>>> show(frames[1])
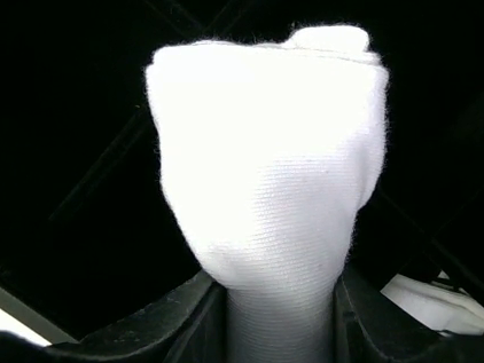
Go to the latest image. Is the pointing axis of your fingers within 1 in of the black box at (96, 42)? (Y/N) N
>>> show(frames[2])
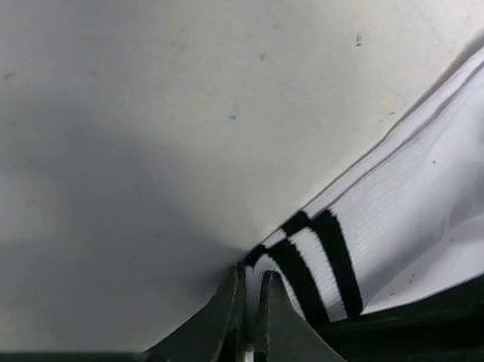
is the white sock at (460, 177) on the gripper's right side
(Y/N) Y
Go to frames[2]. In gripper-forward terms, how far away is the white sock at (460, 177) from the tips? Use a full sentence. The gripper's remaining advance to be level with the white sock at (460, 177) is 2.6 in.
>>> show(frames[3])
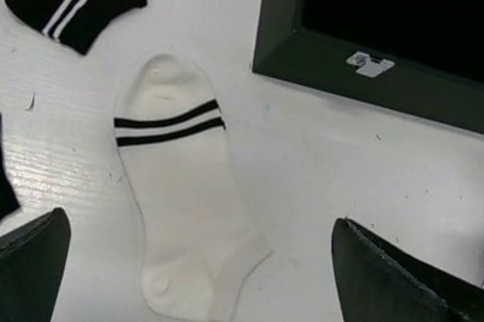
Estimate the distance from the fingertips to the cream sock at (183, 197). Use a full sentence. The distance separating the cream sock at (183, 197) from the fingertips is 7.8 in.
